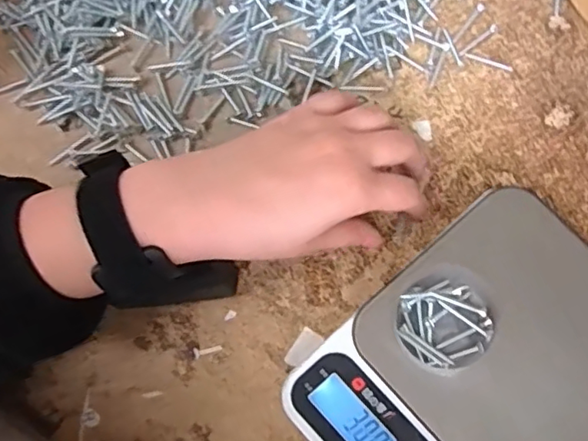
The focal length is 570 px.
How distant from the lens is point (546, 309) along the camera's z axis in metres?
0.30

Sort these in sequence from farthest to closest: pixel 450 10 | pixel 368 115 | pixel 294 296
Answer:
pixel 450 10 > pixel 294 296 > pixel 368 115

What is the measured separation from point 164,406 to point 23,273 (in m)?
0.11

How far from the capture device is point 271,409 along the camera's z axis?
33.8cm

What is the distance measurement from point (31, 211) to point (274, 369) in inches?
5.97

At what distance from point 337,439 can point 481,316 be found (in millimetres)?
107

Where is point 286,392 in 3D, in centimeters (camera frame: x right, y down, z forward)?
(-0.3, 9.8, 32.0)

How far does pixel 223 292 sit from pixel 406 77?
0.19 meters

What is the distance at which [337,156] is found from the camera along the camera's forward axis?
0.986 ft

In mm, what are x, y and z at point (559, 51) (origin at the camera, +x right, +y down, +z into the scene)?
(186, -117, 388)

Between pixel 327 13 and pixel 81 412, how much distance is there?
295 millimetres

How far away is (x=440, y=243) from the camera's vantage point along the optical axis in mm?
320

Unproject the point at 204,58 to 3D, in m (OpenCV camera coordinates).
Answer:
(-0.056, -0.107, 0.424)

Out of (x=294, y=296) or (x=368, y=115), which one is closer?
(x=368, y=115)

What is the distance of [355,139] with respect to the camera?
1.026ft

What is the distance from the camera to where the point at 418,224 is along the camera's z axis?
1.185 feet

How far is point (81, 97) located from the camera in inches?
16.57

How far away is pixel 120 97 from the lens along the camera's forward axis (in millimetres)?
421

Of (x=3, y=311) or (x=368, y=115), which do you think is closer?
(x=3, y=311)

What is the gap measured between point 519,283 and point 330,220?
4.51 inches

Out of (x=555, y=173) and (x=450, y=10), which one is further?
(x=450, y=10)

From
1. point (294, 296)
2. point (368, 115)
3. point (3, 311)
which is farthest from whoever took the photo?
point (294, 296)

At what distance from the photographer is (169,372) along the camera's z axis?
14.01 inches
